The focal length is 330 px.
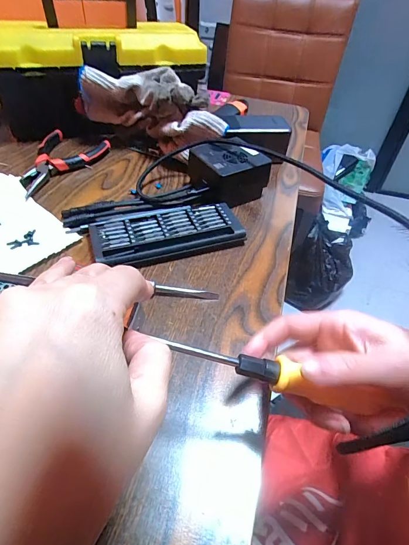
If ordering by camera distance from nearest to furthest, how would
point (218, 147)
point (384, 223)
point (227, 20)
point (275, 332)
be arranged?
point (275, 332) < point (218, 147) < point (227, 20) < point (384, 223)

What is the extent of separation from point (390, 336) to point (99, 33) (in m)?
0.484

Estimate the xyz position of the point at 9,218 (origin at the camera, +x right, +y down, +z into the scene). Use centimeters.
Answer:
(-21.2, -5.8, 35.7)

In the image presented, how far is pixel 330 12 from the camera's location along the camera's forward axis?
0.973 meters

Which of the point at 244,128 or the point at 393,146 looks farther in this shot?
the point at 393,146

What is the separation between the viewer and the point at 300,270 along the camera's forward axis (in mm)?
1159

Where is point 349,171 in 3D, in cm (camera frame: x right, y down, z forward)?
(67.9, -47.0, 154.4)

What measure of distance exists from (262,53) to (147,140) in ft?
2.929

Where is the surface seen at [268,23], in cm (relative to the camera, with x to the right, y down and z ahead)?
(20.1, -78.7, 104.2)

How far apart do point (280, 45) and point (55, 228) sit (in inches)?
42.90

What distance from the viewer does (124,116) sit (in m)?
0.462

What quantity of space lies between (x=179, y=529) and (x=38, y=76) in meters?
0.504

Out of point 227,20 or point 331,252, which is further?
point 227,20

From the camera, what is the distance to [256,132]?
0.448 metres

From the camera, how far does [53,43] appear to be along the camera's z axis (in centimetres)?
41.1

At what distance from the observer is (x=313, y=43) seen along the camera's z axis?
106.1cm

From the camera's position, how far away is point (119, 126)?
476mm

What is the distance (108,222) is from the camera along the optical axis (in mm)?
349

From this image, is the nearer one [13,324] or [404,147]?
[13,324]

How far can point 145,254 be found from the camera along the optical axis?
1.065 feet

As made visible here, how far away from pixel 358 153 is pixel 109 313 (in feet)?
5.435

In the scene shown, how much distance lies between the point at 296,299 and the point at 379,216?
0.701 metres

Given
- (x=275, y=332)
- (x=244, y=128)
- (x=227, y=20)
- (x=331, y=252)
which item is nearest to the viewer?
(x=275, y=332)
